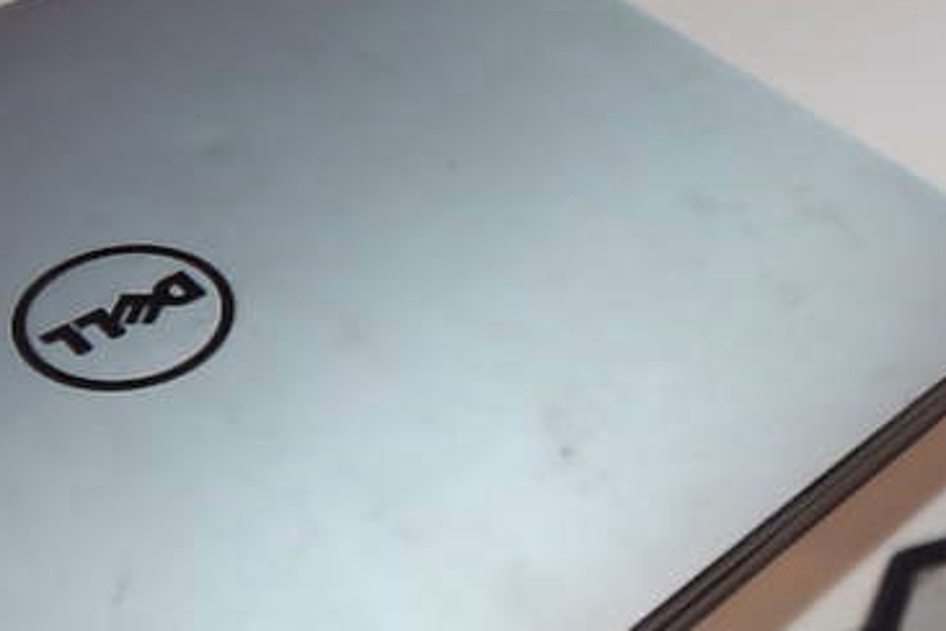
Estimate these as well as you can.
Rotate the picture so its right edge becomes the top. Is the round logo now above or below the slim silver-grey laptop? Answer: below
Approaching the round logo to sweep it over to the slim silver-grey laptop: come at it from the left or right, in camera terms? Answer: left
